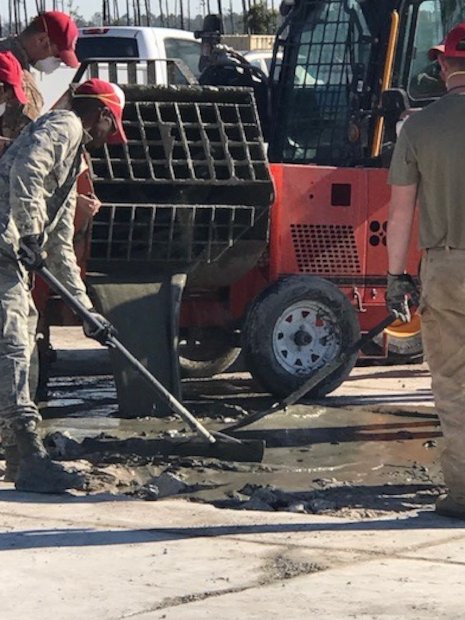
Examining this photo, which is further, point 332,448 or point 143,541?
point 332,448

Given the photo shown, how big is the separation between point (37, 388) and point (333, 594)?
15.9 feet

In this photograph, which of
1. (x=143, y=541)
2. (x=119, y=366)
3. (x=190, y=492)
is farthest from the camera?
(x=119, y=366)

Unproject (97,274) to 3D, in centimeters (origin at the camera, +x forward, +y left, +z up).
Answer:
(937, 76, 20)

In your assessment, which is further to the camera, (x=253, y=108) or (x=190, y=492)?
(x=253, y=108)

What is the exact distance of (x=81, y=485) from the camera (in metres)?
7.15

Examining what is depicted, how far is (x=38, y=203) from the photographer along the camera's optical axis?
7141 millimetres

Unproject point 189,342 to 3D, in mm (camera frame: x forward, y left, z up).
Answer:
(10648, 278, -207)

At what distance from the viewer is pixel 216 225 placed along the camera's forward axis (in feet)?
31.4

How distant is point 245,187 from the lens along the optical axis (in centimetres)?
964

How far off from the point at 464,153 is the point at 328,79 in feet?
17.2

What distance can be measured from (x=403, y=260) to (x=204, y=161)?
9.40 ft

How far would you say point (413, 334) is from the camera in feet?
36.4

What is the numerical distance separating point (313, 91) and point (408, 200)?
5197mm

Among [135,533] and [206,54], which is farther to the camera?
[206,54]

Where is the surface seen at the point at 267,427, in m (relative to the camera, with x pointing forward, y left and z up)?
(9.14, -0.19, -0.64)

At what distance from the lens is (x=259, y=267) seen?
10.2 m

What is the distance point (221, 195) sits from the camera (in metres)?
9.66

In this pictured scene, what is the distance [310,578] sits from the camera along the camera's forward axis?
5592mm

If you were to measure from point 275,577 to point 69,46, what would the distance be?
4.17 metres

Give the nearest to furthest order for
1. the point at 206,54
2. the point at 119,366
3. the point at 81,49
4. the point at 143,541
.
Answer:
the point at 143,541
the point at 119,366
the point at 206,54
the point at 81,49

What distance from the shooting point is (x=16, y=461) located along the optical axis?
287 inches

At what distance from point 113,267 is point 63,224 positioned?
69.0 inches
